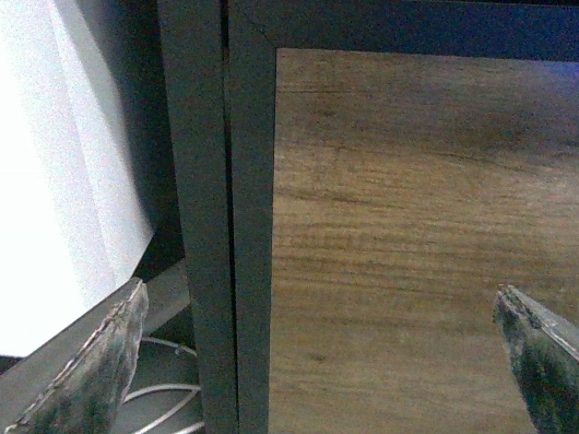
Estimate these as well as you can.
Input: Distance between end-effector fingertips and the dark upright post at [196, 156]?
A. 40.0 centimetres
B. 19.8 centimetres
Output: B
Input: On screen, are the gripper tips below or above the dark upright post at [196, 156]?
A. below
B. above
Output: A
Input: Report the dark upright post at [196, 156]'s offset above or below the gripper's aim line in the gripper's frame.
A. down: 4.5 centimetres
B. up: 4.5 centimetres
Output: A
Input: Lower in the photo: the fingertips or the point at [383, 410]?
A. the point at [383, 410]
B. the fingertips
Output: A
